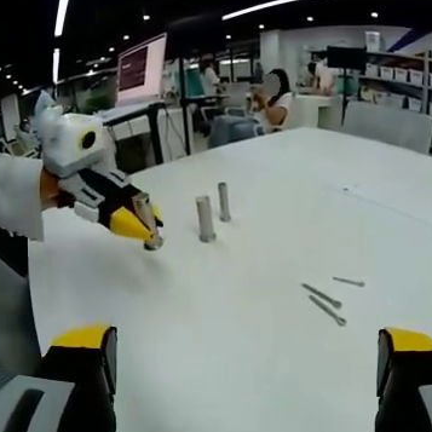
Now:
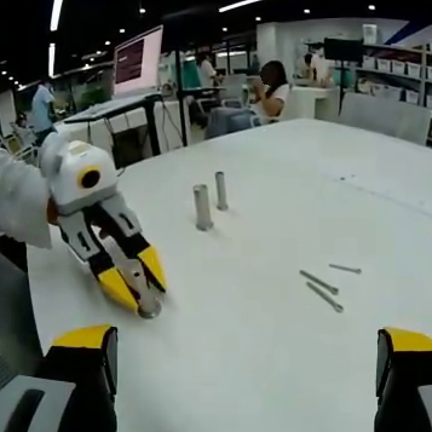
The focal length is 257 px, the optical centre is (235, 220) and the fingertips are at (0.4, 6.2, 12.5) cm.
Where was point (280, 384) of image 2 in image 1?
[281, 395]
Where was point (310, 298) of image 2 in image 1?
[312, 311]
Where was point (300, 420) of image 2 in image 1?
[300, 429]
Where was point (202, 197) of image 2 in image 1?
[205, 209]
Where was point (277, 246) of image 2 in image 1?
[280, 258]
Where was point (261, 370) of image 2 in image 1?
[262, 382]
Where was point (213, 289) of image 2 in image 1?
[215, 300]
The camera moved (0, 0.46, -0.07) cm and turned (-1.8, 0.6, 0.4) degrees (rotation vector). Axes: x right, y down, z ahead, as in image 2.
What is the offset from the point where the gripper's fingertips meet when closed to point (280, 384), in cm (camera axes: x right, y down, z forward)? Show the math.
Same point in image 1: (281, 395)
Lens distortion: too large to triangulate
Depth ≈ 17.7 cm
Right of the camera ≈ 3.6 cm
Down from the camera ≈ 13.5 cm
Offset = (right, down, depth) − fingertips = (3.6, 13.5, 17.7) − (0.4, 6.2, 12.5) = (3.2, 7.3, 5.2) cm
If I closed now, would that point be between the fingertips? no
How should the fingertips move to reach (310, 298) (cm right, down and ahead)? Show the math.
Same point in image 1: (312, 311)
Lens distortion: too large to triangulate
Depth ≈ 25.5 cm
Right of the camera ≈ 7.9 cm
Down from the camera ≈ 8.3 cm
Offset = (right, down, depth) − fingertips = (7.9, 8.3, 25.5) − (0.4, 6.2, 12.5) = (7.5, 2.1, 13.0) cm
If I closed now, would that point be between the fingertips? no
